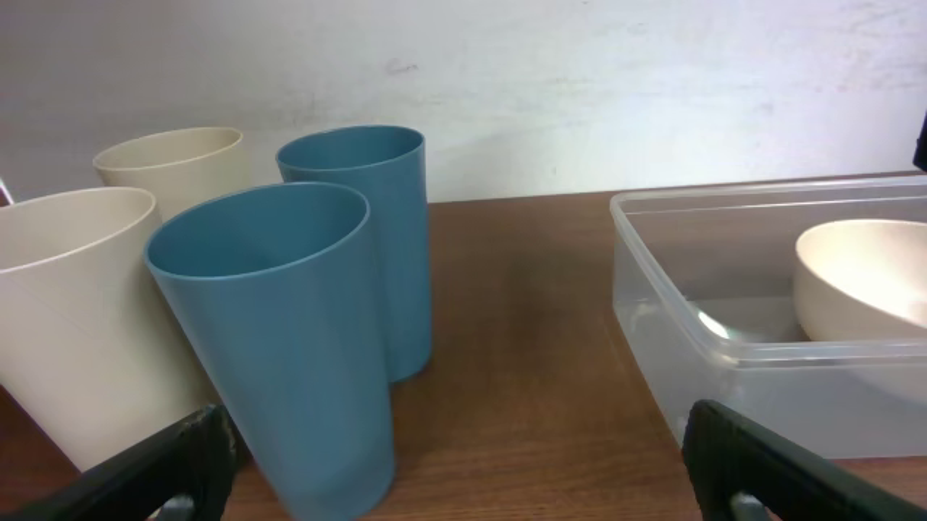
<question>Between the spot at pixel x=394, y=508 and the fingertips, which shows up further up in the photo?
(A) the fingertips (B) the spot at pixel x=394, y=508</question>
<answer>A</answer>
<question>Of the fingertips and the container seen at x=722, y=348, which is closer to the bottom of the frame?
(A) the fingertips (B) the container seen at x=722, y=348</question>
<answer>A</answer>
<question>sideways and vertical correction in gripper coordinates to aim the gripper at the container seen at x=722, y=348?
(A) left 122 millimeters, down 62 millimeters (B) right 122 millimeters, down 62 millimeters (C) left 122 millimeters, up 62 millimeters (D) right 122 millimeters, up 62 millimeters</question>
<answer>B</answer>
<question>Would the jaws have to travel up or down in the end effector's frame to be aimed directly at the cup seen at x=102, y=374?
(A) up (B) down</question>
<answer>B</answer>
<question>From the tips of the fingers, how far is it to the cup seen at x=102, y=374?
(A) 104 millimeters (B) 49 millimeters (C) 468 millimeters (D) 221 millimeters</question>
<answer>D</answer>
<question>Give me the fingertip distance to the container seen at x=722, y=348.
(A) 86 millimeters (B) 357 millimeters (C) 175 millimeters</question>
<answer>C</answer>
